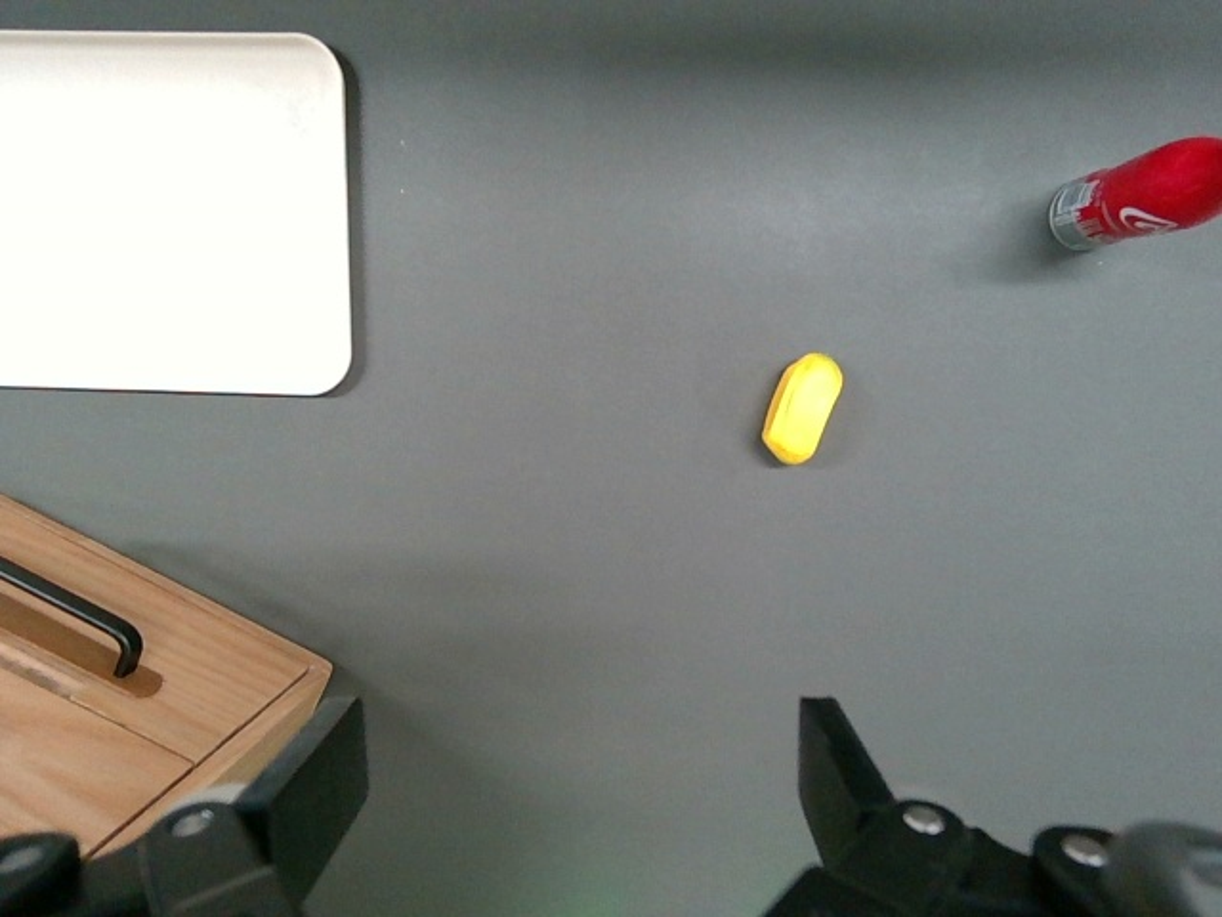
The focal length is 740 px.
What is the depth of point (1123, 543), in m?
0.58
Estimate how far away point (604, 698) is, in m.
0.62
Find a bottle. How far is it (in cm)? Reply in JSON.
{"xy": [1142, 191], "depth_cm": 44.4}
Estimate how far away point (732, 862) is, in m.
0.64
